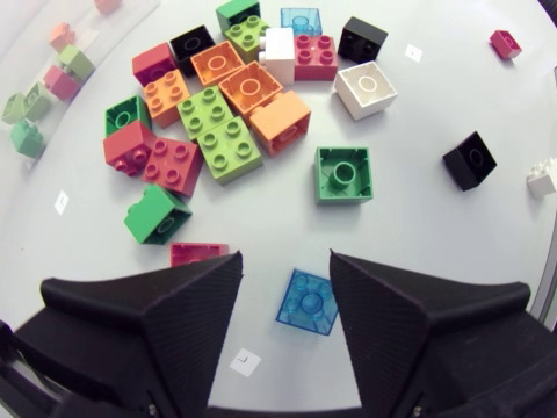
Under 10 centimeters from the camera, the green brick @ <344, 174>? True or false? False.
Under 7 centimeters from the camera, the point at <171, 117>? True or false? False.
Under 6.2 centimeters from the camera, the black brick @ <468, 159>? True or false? False.
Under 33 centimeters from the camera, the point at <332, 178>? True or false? True.
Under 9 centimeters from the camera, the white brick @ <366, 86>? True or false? False.
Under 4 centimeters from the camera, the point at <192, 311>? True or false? False.
